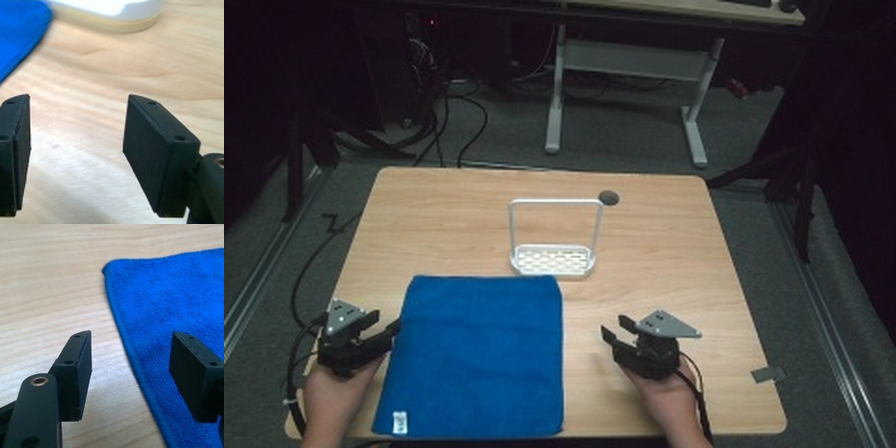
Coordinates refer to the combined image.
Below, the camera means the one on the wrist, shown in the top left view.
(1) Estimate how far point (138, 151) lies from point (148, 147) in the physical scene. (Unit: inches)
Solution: roughly 0.3 inches
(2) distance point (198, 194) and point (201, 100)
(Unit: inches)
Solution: roughly 4.6 inches
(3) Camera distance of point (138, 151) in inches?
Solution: roughly 3.7 inches
